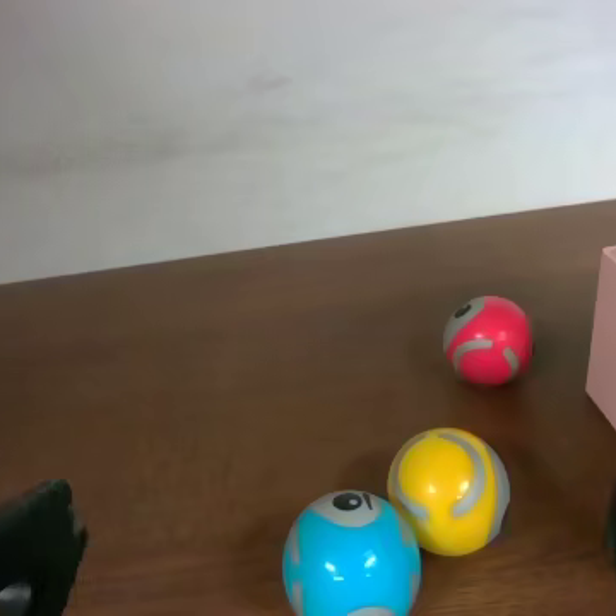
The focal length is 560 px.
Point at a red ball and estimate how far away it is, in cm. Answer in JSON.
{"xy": [486, 336], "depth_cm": 35.0}
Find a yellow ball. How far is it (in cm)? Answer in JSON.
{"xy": [447, 473], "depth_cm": 25.1}
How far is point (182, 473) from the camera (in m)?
0.346
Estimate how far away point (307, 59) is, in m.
0.538
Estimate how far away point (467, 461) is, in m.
0.254
